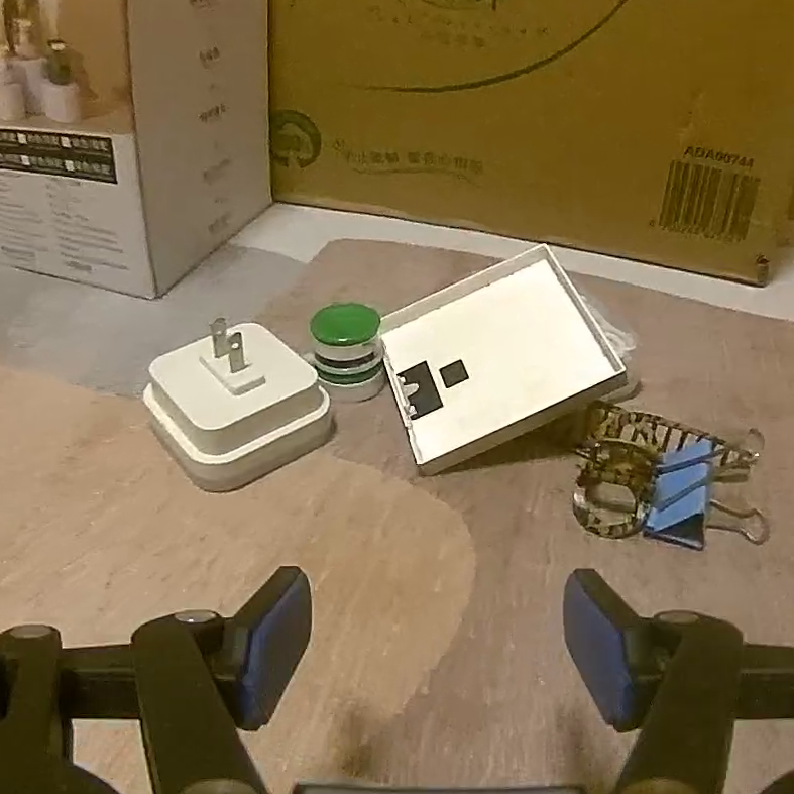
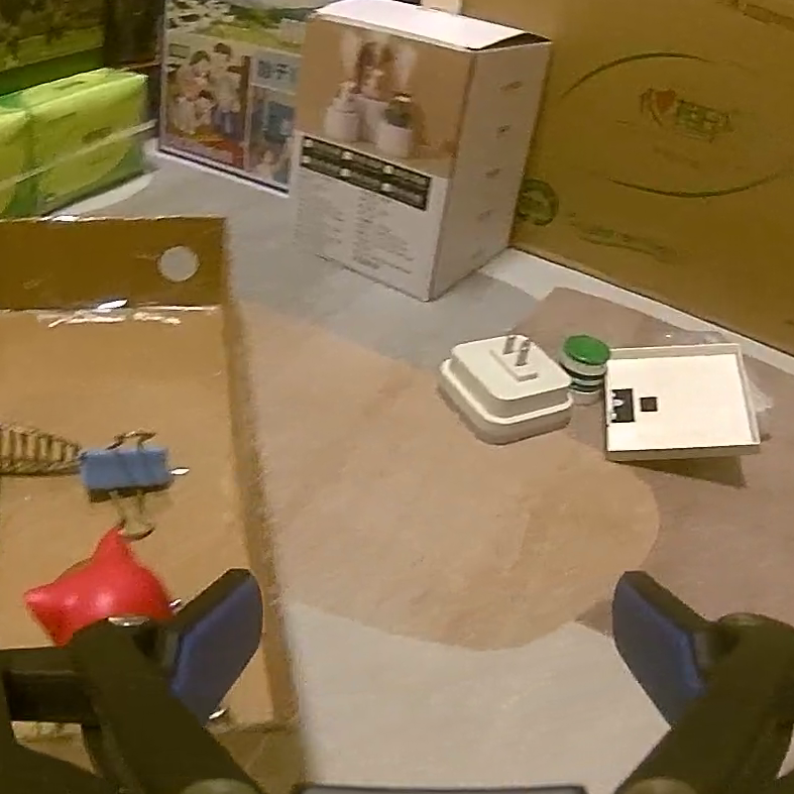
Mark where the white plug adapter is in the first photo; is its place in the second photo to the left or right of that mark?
right
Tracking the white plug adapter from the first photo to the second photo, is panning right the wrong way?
no
